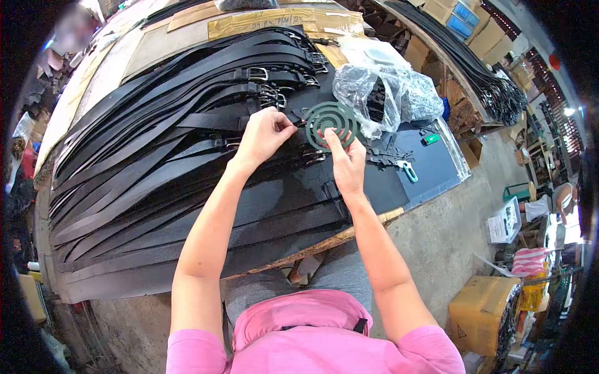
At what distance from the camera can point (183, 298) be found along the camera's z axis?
206 millimetres

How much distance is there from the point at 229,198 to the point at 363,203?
210 mm

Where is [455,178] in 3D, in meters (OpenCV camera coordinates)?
(0.490, -0.053, 0.461)

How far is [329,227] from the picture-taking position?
0.387 meters

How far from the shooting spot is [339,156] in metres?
0.290

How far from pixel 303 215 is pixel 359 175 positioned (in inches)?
5.69

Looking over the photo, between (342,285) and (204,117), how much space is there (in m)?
0.513

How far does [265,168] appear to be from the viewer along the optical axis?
0.401 meters

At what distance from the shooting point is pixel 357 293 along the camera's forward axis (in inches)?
16.72

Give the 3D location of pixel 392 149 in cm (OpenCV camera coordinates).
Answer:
(23.7, -11.8, 44.7)

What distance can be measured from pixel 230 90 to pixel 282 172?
0.737 ft

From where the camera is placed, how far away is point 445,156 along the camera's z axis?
47.3 centimetres

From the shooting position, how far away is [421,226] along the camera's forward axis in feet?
4.092

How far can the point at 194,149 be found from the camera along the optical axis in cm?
38.1

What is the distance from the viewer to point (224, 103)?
0.366 meters

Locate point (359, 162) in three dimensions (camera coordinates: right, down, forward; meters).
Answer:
(0.093, -0.052, 0.293)

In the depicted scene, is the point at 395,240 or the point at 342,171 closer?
the point at 342,171

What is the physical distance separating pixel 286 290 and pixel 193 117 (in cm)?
46.3

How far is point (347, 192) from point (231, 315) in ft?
1.319
